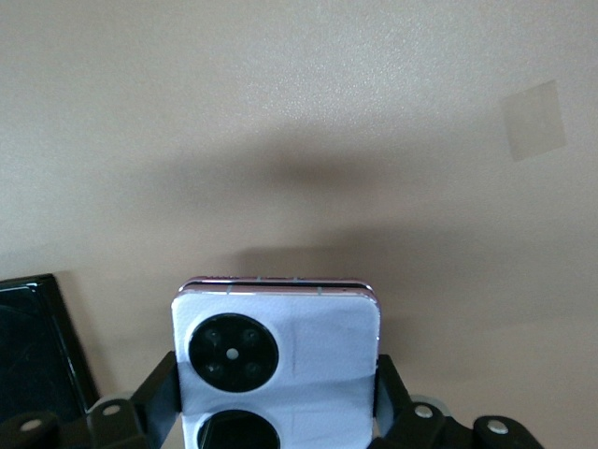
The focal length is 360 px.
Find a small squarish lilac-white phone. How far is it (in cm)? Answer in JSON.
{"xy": [277, 354], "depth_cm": 12.8}
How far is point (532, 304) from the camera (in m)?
0.183
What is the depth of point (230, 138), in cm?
17.2
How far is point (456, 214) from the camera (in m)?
0.174
